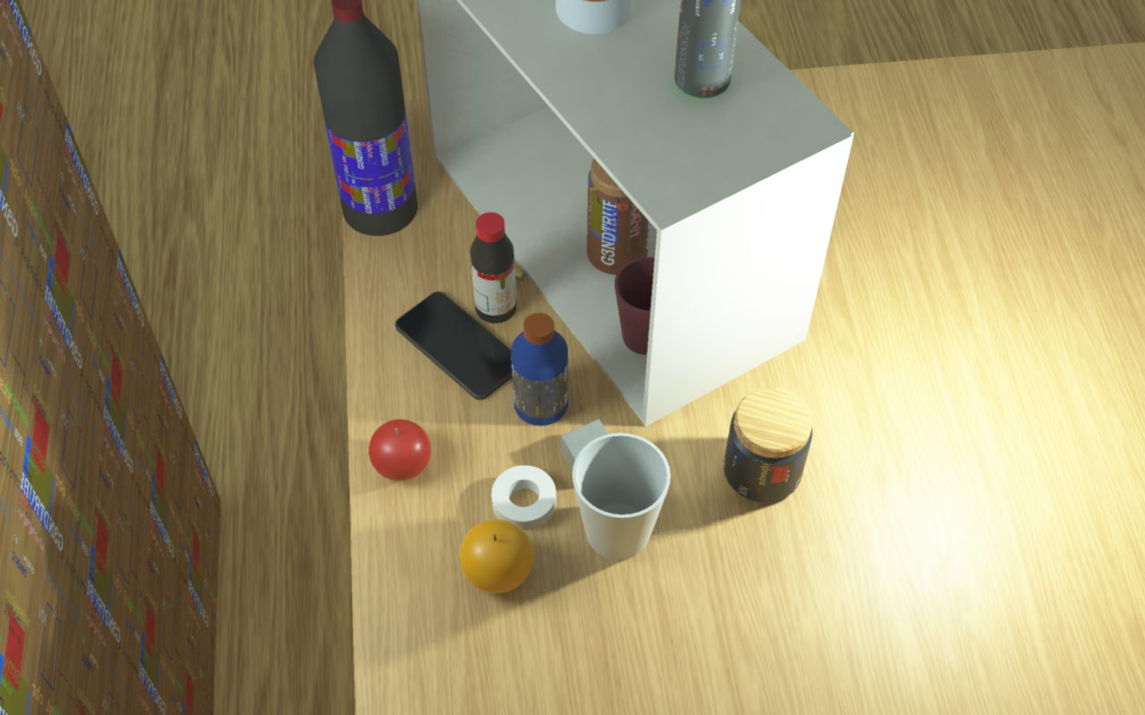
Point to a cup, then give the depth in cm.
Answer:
(620, 489), 141.5 cm

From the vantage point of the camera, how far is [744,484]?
1.418 metres

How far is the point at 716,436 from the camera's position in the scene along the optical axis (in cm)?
148.4

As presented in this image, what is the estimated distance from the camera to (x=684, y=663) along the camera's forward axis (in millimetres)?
1338

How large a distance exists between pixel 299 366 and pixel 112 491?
0.899m

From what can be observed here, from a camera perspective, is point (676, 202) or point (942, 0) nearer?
point (676, 202)

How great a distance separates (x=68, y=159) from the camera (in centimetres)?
173.7

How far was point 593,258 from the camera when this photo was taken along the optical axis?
158.9 centimetres

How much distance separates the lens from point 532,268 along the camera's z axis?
160.5 cm

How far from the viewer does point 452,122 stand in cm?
167.7

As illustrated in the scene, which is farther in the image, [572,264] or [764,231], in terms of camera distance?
[572,264]

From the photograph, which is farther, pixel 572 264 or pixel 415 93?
pixel 415 93

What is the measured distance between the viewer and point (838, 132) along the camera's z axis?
4.266ft

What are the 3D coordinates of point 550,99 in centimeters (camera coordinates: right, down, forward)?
(-2.0, -24.1, 132.4)

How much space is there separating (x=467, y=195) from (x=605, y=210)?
227 mm

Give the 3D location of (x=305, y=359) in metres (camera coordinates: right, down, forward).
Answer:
(-0.507, 0.004, 2.694)

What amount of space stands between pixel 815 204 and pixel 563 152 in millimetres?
444

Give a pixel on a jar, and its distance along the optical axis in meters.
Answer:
(767,444), 1.361 meters

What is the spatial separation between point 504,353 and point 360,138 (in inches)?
10.88
